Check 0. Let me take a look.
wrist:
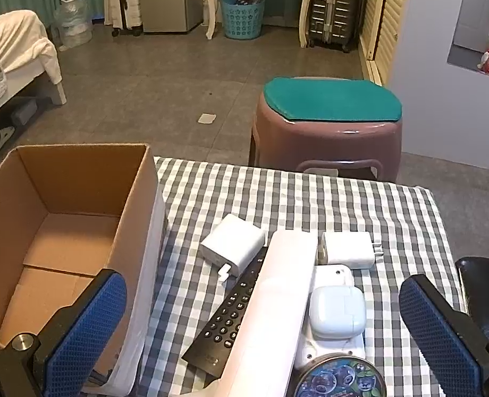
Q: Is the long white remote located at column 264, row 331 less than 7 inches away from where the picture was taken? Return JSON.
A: {"estimate": false}
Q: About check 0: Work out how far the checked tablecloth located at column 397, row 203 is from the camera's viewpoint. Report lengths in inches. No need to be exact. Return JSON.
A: {"estimate_in": 16}
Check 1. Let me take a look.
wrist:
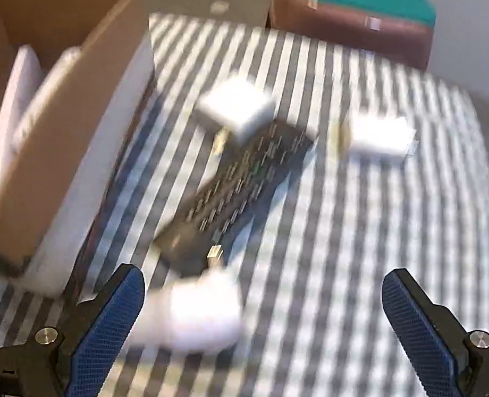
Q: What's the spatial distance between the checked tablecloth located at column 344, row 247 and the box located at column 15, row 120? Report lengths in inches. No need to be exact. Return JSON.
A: {"estimate_in": 11}
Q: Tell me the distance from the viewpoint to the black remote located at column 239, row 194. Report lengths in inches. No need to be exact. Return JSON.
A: {"estimate_in": 9}
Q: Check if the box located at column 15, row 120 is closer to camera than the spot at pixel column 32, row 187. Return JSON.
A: {"estimate": false}
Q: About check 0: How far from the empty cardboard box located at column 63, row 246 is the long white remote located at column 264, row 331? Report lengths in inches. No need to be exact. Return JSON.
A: {"estimate_in": 10}
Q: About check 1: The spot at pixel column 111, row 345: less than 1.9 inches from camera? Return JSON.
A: {"estimate": false}
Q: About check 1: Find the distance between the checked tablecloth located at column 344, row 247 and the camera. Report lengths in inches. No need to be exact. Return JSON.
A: {"estimate_in": 9}
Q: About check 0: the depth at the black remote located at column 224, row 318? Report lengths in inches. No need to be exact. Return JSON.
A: {"estimate_in": 11}
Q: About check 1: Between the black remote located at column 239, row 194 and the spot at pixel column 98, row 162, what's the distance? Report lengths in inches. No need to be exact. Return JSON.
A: {"estimate_in": 4}
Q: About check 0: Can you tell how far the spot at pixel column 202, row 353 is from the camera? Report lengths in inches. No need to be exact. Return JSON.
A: {"estimate_in": 10}
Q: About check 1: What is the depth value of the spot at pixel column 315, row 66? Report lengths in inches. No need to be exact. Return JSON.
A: {"estimate_in": 13}
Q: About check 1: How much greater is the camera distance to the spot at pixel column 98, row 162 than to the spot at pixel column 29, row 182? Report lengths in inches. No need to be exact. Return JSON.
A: {"estimate_in": 3}
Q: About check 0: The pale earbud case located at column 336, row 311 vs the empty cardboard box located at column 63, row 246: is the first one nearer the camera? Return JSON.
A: {"estimate": true}
